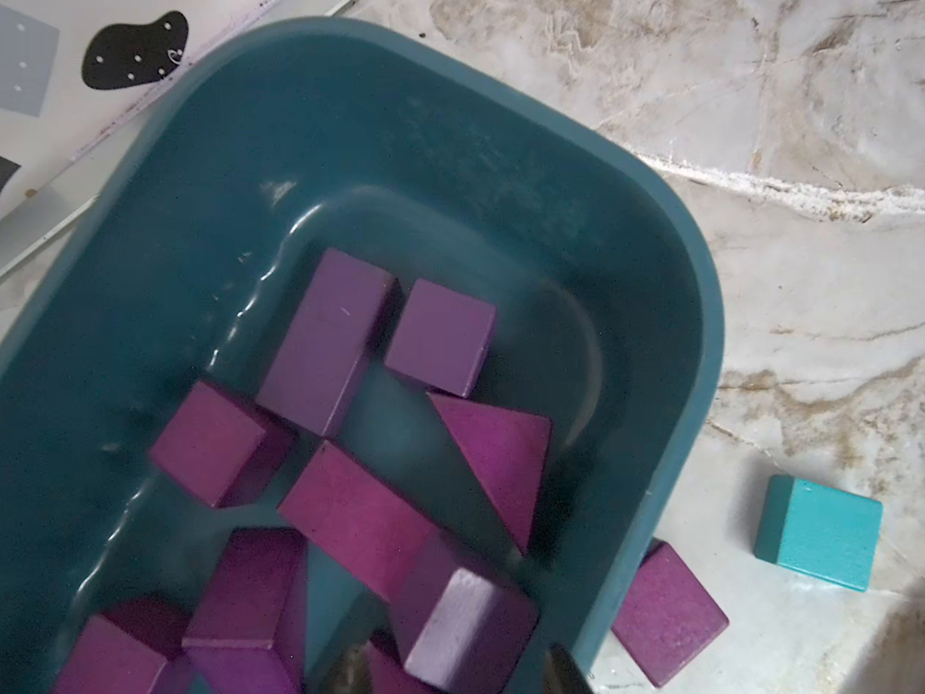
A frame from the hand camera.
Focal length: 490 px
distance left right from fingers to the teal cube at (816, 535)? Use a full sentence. Laterally, the teal cube at (816, 535) lies away from the gripper tips by 116 millimeters to the right.
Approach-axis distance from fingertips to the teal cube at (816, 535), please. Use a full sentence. Along where the gripper points, the separation between its tips and the teal cube at (816, 535) is 61 millimeters.
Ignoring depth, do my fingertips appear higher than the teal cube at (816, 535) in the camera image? No.
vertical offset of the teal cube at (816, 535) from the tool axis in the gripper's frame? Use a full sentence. The up/down offset of the teal cube at (816, 535) from the tool axis, in the gripper frame, is 24 millimeters down.
